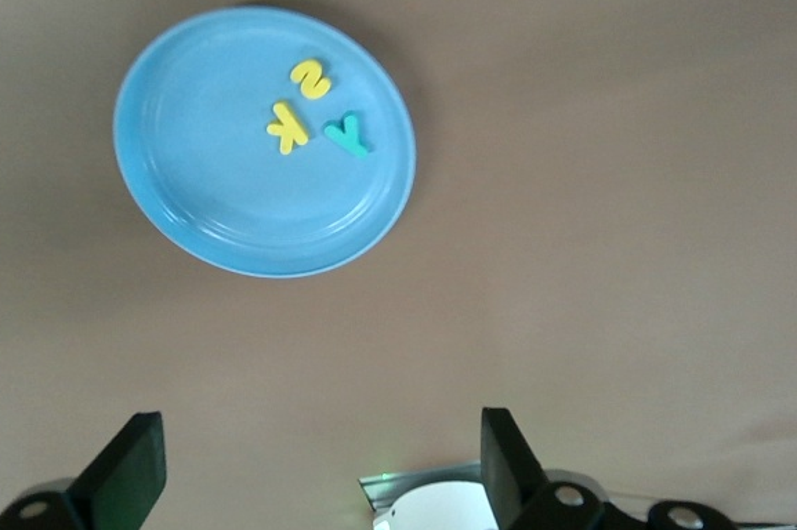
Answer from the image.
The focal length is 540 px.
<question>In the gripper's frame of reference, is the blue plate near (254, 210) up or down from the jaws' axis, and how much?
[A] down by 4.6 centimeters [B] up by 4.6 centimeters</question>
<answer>B</answer>
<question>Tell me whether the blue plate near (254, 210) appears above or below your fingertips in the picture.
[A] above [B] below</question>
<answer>A</answer>
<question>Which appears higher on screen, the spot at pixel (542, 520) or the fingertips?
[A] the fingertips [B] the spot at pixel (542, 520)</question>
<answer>A</answer>
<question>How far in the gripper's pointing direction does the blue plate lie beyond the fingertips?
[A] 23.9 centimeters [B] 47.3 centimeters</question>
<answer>A</answer>
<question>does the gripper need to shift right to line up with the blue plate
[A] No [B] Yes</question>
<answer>A</answer>
